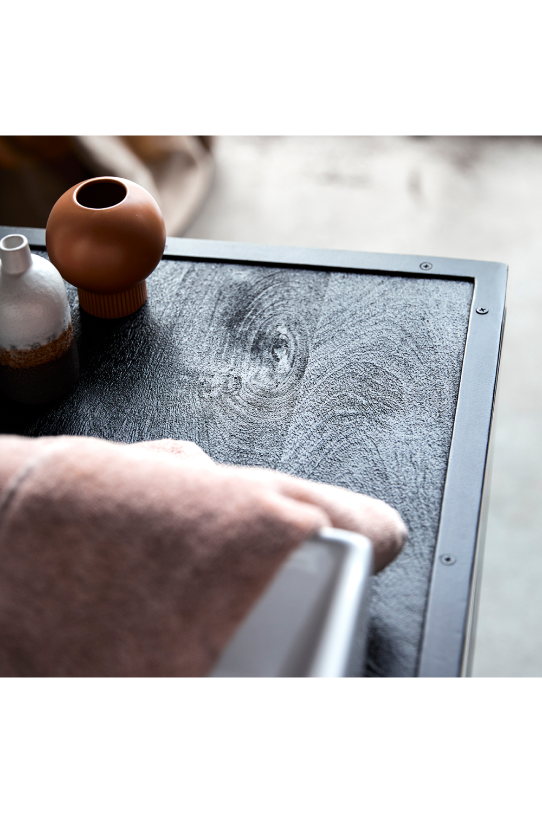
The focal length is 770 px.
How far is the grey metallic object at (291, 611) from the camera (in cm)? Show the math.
Edge pixels: (210, 673), (362, 673)
Actual size: about 7.6 cm
Size in the image = 362 - 210 = 152 px
Distance = focal length * actual size / size in the image = 770 * 7.6 / 152 = 38.5 cm
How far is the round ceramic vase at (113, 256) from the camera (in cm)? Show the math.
Edge pixels: (108, 177), (108, 318)
Actual size: about 12.9 cm
Size in the image = 318 - 177 = 141 px
Distance = focal length * actual size / size in the image = 770 * 12.9 / 141 = 70.4 cm
